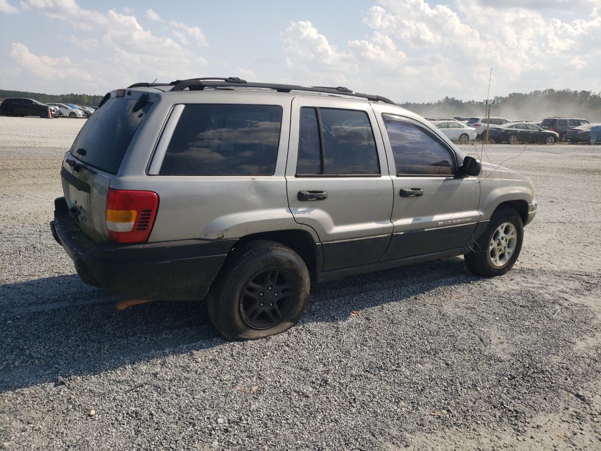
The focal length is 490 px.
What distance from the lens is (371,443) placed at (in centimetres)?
273

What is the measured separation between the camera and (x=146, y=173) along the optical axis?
326 centimetres

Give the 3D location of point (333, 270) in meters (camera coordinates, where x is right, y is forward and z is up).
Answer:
(0.28, 4.20, -0.39)

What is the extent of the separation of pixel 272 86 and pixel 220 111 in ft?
1.98

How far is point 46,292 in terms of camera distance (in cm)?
456

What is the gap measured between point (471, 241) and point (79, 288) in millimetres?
3956

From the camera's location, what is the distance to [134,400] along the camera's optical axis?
3.03 m

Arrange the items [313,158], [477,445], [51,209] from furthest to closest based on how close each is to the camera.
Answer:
1. [51,209]
2. [313,158]
3. [477,445]

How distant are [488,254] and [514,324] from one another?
1.16 m

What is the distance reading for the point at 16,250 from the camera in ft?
18.9

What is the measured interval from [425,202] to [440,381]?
70.4 inches

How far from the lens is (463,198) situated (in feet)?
16.1

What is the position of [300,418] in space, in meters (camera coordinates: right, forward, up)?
(0.00, 2.93, -1.15)

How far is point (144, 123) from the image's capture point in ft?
11.0

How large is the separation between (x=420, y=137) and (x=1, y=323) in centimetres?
394

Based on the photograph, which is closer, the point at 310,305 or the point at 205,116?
the point at 205,116

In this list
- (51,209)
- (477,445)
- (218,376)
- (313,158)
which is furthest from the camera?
(51,209)

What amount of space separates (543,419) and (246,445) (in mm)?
1808

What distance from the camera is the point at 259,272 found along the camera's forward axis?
3.71 m

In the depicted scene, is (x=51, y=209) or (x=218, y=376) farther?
(x=51, y=209)

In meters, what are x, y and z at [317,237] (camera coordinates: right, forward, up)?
(0.14, 3.95, -0.09)

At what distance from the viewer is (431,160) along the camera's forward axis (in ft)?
15.3
